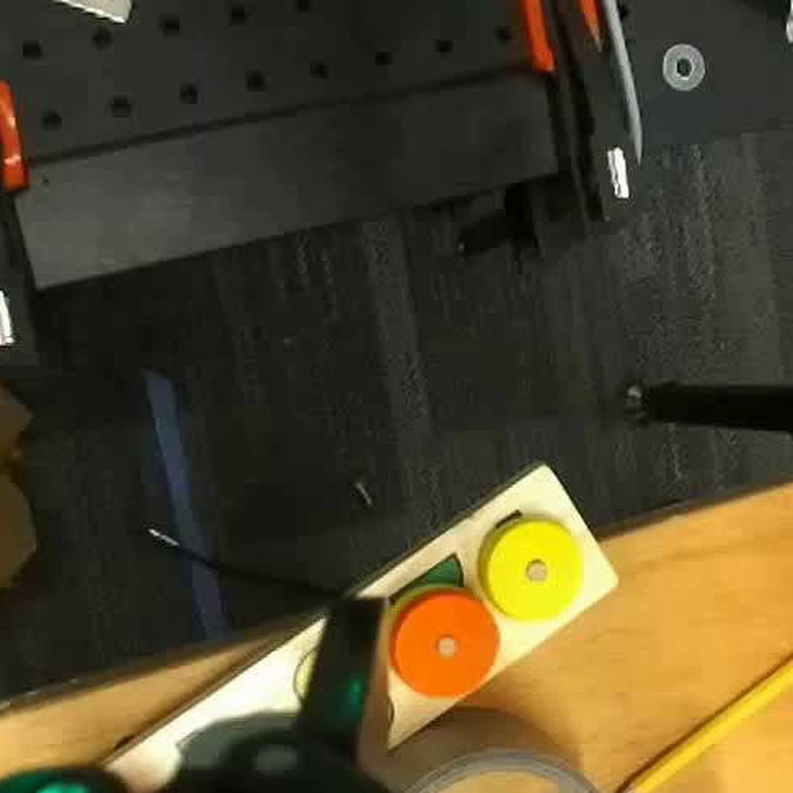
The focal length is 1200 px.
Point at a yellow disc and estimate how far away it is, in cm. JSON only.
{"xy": [534, 553], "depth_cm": 41.3}
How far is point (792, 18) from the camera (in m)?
0.50
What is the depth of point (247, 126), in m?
0.45
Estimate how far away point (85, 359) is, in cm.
120.3
